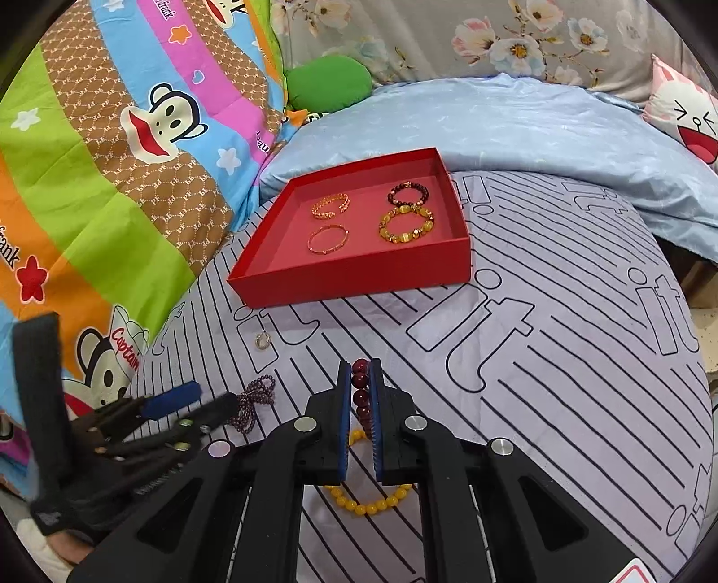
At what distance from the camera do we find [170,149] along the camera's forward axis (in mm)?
375

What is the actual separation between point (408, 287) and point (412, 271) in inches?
0.76

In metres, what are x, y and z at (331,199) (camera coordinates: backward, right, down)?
(-0.415, -0.045, -0.160)

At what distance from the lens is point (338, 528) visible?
13.9 centimetres

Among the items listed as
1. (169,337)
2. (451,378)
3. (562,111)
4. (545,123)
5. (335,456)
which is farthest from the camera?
(562,111)

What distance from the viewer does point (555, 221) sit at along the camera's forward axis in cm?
25.6

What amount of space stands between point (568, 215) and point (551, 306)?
0.509ft

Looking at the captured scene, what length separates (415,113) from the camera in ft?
1.850

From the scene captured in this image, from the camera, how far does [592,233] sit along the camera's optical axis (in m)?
0.227

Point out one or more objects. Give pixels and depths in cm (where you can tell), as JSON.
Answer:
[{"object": "striped bedsheet", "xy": [515, 323], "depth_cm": 19.8}, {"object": "colourful quilt", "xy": [90, 189]}]

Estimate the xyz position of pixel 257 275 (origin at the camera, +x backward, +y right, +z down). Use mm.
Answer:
(-256, -100, -26)

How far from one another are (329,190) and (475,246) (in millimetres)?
266

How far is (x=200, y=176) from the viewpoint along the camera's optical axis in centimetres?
40.5

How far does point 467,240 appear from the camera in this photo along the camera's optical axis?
201 millimetres

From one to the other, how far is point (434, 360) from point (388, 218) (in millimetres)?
198

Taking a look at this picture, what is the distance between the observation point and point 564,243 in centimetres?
23.1

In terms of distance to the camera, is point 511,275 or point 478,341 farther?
point 511,275

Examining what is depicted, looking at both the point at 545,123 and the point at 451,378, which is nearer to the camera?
the point at 451,378
